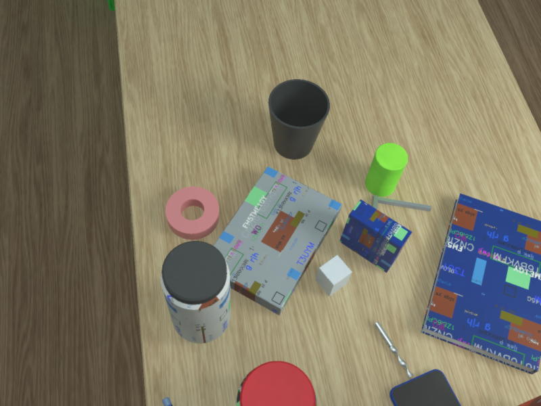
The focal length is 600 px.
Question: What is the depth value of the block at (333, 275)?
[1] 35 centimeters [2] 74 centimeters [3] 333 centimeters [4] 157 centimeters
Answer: 2

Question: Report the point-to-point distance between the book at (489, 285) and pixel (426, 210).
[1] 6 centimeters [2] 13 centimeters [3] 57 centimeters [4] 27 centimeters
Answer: 2

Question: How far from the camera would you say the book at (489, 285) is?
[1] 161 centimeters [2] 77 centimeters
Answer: 2

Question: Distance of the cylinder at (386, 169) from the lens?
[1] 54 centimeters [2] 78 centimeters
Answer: 2

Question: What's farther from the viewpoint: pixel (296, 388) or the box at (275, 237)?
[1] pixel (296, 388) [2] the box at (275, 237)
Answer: 2

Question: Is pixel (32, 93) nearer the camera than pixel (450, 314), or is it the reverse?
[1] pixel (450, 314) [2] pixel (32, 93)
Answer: 1

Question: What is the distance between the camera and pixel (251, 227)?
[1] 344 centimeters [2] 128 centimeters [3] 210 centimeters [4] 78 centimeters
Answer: 4

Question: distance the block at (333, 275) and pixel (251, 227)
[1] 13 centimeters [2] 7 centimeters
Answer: 1

